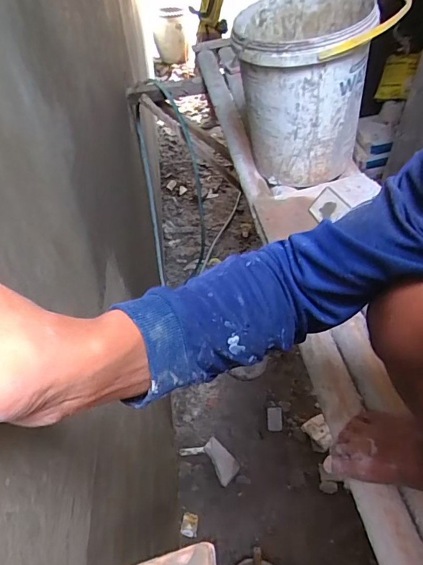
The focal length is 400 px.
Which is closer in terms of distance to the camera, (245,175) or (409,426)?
(409,426)

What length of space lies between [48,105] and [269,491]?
5.902 ft

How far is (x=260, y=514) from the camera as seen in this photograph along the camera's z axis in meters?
1.790

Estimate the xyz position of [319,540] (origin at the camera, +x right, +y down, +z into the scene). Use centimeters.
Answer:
(45.1, 107.2, 171.0)

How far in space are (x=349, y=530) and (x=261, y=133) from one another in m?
1.651

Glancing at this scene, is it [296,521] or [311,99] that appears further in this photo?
[296,521]

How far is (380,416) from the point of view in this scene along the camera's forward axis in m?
0.652

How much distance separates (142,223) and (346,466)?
5.274 feet

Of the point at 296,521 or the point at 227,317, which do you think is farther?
the point at 296,521

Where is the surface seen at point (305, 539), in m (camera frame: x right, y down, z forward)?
(0.391, 1.072, 1.713)

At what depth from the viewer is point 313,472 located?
185.0 centimetres

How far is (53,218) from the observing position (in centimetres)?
56.0

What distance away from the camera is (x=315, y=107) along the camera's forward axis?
34.33 inches

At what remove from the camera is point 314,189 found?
3.347ft

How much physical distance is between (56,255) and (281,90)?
593 mm

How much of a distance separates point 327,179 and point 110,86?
2.975ft

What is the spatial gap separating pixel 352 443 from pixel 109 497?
0.431 metres

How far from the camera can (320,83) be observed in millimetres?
826

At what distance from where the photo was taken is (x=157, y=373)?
0.270 meters

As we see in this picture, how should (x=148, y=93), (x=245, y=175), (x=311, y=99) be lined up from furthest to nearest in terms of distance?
1. (x=148, y=93)
2. (x=245, y=175)
3. (x=311, y=99)

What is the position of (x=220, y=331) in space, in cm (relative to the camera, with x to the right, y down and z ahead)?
(0.7, 3.8, 31.5)

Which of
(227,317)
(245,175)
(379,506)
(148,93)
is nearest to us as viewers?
(227,317)

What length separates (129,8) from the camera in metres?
2.286
